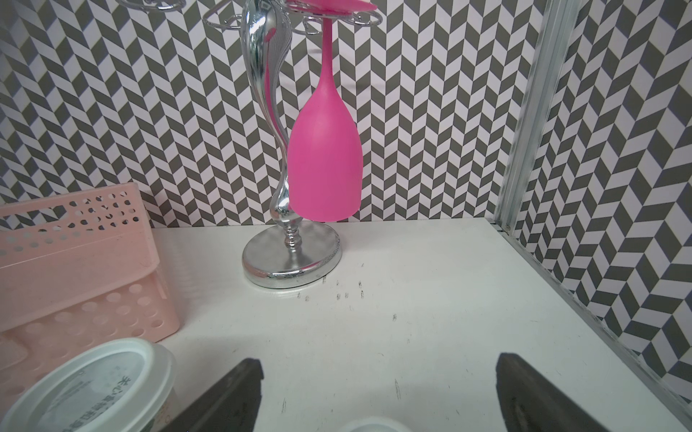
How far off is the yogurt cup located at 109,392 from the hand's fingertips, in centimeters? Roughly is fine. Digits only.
17
